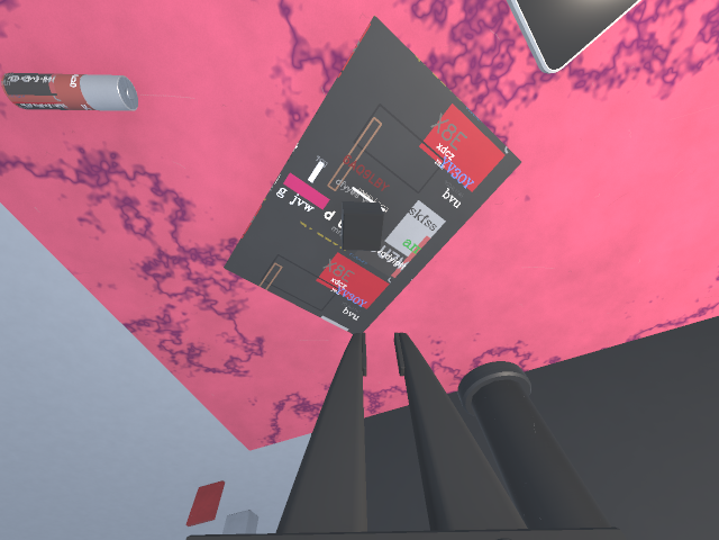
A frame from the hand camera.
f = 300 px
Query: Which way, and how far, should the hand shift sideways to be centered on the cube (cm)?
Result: left by 0.5
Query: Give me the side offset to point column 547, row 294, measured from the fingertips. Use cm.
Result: right by 20.2
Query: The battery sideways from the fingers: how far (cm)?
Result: left by 19.3
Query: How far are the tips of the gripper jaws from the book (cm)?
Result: 14.0
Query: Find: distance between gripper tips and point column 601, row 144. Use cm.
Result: 27.1
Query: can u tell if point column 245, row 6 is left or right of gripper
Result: left
